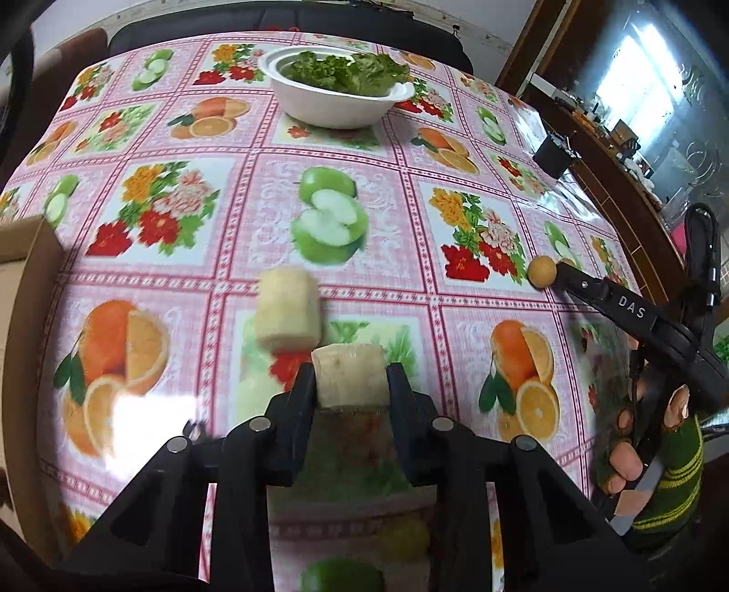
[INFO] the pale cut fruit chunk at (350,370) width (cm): 2.8
